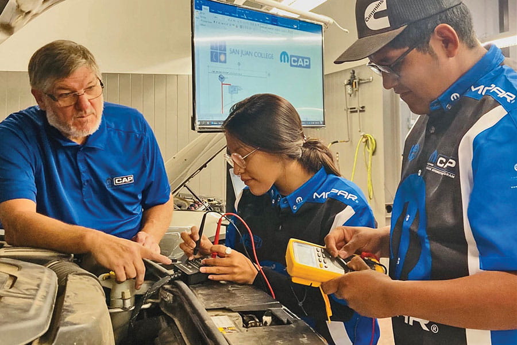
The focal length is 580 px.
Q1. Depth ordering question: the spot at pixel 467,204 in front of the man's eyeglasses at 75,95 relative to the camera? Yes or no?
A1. yes

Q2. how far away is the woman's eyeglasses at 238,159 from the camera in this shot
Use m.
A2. 1.3m

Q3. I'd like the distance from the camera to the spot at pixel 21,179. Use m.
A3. 1.3m

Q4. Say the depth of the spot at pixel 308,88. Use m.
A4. 1.7m

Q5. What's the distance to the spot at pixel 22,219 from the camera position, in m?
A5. 1.3m

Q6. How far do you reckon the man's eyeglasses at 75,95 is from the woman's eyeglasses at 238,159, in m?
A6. 0.4m

